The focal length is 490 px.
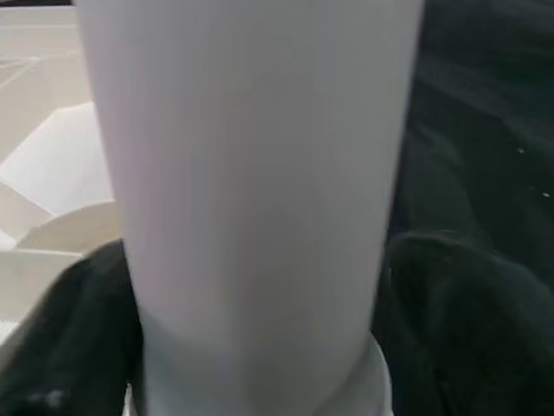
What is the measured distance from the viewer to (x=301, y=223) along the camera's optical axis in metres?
0.055

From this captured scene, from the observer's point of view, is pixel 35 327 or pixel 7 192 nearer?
pixel 35 327

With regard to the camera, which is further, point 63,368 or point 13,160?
point 13,160

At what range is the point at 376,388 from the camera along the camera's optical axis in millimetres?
77

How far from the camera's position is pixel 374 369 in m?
0.077

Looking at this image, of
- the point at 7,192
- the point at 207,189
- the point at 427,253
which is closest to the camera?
the point at 207,189

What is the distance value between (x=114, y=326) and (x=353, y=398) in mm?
36

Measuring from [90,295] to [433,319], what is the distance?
0.051 m

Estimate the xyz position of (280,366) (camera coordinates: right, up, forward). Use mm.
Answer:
(0, -21, 64)

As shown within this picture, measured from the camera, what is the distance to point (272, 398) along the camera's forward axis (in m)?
0.067

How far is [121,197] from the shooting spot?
61mm

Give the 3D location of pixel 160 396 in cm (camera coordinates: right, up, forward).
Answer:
(-1.8, -2.8, 7.2)

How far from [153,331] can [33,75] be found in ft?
0.809

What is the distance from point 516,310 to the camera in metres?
0.067

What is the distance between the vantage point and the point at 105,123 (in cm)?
5.9

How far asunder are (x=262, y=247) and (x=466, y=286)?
0.034 metres

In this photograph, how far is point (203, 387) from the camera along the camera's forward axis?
0.067 metres

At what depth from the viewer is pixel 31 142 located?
24.0 cm

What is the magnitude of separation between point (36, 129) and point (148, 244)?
225 millimetres

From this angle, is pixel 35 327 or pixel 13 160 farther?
pixel 13 160

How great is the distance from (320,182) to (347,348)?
1.05 inches

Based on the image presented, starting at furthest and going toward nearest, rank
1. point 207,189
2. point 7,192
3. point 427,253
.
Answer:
point 7,192 → point 427,253 → point 207,189

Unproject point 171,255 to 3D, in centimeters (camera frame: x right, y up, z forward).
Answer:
(-1.3, -0.6, 6.0)
